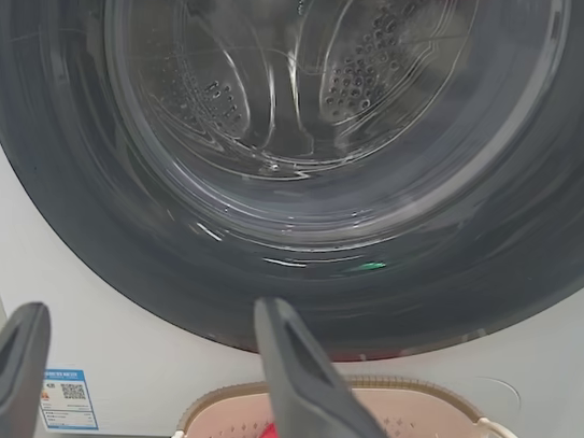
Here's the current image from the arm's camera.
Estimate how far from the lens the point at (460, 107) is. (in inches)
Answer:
It's about 16.0 in away.
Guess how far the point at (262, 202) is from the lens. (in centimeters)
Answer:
It's 43.3 cm away.
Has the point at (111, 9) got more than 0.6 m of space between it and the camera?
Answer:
No.
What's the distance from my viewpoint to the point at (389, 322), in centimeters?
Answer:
About 41.7 cm.
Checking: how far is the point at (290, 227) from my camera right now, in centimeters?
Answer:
I'd say 42.5 cm.
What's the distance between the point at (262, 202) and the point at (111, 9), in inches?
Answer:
That's roughly 7.3 in.
